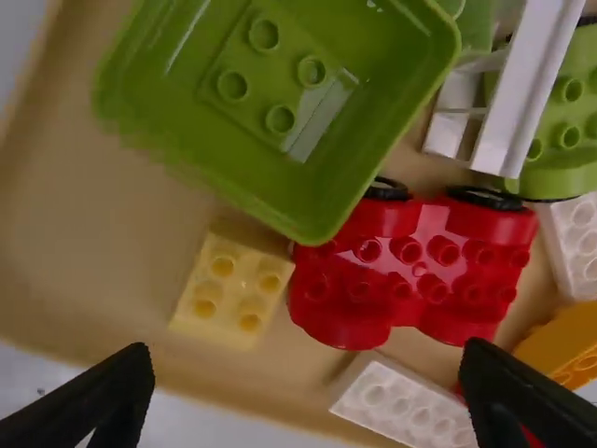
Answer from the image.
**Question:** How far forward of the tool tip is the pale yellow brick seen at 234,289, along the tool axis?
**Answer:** About 42 millimetres.

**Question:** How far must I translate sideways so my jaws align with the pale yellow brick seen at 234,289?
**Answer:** Left by 27 millimetres.

